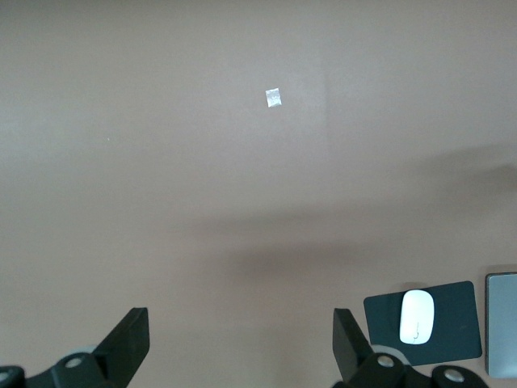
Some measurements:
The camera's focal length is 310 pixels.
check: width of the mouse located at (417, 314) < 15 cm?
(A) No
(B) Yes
B
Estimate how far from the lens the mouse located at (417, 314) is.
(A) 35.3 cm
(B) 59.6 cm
B
